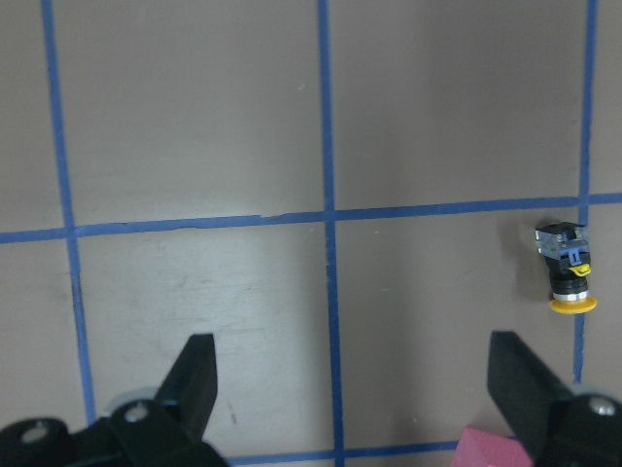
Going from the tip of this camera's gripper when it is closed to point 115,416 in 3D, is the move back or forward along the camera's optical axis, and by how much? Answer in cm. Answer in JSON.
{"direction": "back", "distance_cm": 6.2}

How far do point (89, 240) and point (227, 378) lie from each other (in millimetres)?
182

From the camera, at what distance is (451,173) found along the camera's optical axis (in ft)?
1.367

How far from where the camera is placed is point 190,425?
0.371ft

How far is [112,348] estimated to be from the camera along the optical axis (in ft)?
1.413

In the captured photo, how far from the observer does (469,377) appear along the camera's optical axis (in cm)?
44.6

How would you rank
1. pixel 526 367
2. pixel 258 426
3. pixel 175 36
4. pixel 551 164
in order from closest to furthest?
pixel 526 367 < pixel 175 36 < pixel 551 164 < pixel 258 426

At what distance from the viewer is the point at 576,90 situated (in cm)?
41.0

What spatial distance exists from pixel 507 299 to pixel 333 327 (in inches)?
6.67

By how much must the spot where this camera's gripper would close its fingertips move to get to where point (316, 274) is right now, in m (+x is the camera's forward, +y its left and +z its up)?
(0.267, 0.014, -0.002)

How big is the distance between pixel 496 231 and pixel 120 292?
1.168ft

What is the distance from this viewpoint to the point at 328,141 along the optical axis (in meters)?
0.409

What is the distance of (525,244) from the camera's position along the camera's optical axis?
0.430 m

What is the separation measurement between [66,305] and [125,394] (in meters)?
0.102

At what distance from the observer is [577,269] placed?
397 mm

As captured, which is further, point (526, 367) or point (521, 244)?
point (521, 244)

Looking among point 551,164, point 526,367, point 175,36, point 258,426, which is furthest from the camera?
point 258,426

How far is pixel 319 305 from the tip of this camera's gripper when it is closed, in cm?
27.4

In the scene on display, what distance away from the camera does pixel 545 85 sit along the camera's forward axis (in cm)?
40.8

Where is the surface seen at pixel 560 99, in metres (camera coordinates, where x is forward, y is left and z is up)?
(0.410, -0.218, 0.120)

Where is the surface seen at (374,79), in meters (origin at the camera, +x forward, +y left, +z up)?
(0.402, -0.049, 0.135)

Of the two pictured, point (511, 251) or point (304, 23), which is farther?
point (511, 251)

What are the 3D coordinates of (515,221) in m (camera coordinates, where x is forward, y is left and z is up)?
(0.426, -0.184, 0.010)

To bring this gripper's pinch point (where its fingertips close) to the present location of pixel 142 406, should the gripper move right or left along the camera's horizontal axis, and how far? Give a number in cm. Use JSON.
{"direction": "left", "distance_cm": 5.1}

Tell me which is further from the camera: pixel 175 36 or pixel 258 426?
pixel 258 426

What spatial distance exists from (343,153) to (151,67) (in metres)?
0.184

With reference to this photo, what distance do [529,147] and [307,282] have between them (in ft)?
0.783
